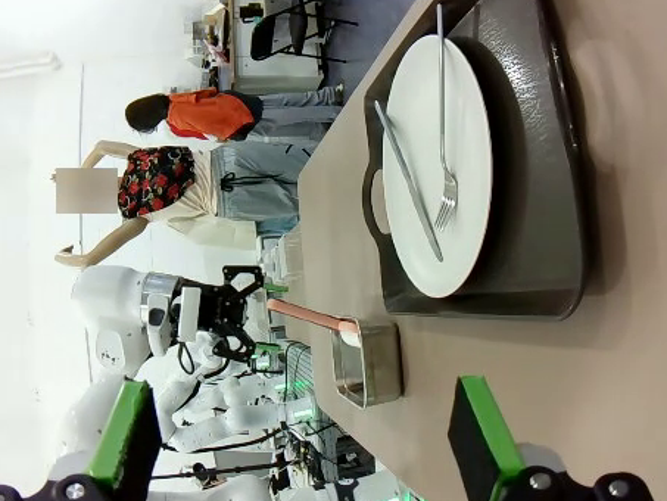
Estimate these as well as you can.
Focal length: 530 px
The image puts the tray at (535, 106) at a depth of 0.38 m.
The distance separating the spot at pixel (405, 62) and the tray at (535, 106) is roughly 0.22 m.
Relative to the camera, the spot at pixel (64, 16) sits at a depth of 3.76 m.
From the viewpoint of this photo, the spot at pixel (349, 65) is 3.70 m away.
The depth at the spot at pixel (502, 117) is 0.42 m.
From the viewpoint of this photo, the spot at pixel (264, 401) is 2.54 m away.
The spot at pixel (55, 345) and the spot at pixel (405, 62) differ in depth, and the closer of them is the spot at pixel (405, 62).
